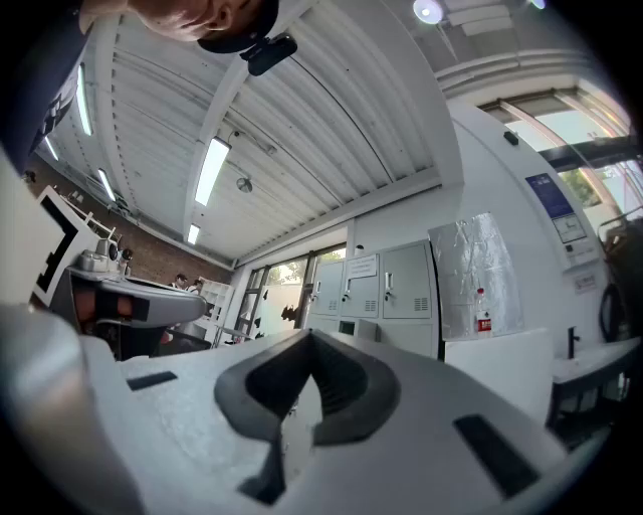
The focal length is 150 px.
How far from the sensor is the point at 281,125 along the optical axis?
4.010ft

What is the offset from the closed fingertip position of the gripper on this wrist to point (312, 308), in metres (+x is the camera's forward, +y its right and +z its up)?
(1.089, -0.025, -0.367)

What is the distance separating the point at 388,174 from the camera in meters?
1.547

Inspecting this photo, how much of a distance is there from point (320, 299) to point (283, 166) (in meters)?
1.582

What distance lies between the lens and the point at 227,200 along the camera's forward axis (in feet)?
7.667

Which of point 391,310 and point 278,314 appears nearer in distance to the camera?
point 391,310

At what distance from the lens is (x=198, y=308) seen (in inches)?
4.99

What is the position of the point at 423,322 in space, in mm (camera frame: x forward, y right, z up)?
(621, 524, -323)

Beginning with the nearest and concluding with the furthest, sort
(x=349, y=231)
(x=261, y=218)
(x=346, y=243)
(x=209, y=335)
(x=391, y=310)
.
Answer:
1. (x=391, y=310)
2. (x=349, y=231)
3. (x=346, y=243)
4. (x=261, y=218)
5. (x=209, y=335)

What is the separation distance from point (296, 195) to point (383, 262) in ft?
5.343

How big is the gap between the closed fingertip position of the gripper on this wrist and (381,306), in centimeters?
84.1

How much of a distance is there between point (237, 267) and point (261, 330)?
2.706m

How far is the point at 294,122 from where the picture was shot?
1198 millimetres

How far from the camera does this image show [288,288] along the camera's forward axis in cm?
295.4

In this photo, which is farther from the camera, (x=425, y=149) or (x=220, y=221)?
(x=220, y=221)

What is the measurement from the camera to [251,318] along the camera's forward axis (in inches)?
134.68

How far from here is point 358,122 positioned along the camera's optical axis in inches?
43.69

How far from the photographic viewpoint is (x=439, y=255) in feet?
2.462

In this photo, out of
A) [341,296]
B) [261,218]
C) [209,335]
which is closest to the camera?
[341,296]

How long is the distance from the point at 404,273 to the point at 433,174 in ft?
4.196

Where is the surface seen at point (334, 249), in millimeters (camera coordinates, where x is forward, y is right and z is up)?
(2543, 290, 114)

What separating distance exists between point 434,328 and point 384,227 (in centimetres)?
123.7

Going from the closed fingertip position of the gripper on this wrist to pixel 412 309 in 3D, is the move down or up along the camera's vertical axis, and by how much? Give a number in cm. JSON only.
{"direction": "down", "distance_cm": 22.0}

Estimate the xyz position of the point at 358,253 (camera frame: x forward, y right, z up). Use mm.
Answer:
(1141, 317, 21)

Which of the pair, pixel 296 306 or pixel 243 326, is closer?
pixel 296 306

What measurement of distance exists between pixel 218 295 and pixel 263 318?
2023 mm

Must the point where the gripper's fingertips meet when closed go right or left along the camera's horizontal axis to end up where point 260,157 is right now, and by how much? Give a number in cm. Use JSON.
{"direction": "left", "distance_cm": 66.6}
